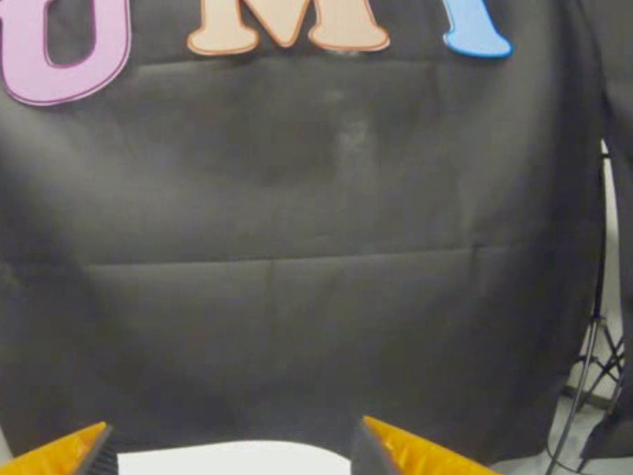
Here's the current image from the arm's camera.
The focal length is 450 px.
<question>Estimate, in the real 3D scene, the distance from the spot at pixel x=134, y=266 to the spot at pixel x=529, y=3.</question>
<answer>Approx. 100.0 cm.</answer>
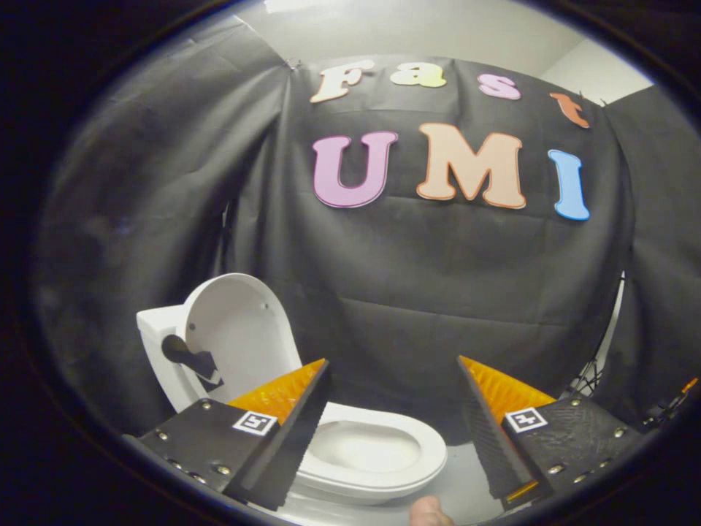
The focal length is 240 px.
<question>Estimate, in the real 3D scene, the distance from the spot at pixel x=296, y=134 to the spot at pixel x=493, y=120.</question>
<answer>Approx. 78.4 cm.</answer>
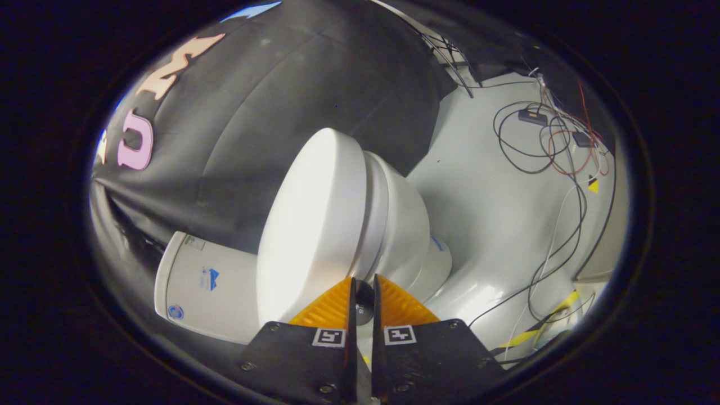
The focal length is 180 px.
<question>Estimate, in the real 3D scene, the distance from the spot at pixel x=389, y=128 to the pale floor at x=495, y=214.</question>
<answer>Approx. 44.6 cm.</answer>
